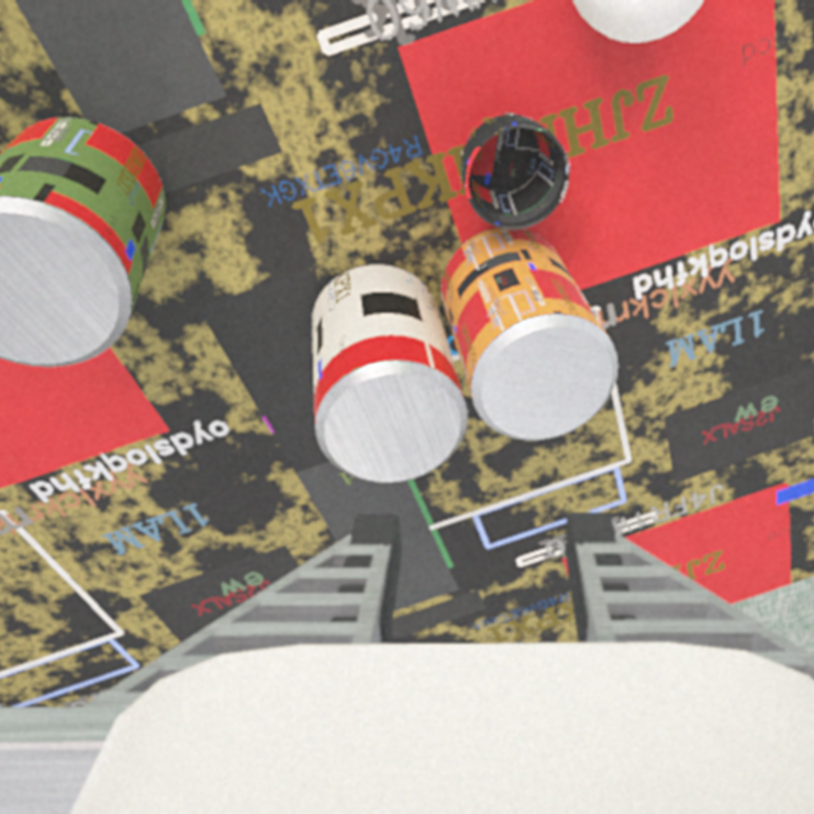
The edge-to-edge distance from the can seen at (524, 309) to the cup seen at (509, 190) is 14 millimetres.
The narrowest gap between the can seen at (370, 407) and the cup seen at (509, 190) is 57 millimetres.
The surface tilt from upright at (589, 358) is 90 deg.
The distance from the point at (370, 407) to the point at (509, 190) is 152 millimetres.
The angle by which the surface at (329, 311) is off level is 90 deg.
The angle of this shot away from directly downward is 36 deg.
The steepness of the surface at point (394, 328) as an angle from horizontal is 90 deg.
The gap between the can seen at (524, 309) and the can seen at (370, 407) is 4 millimetres.
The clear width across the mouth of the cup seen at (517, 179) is 51 millimetres.
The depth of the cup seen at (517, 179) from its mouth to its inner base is 37 millimetres.
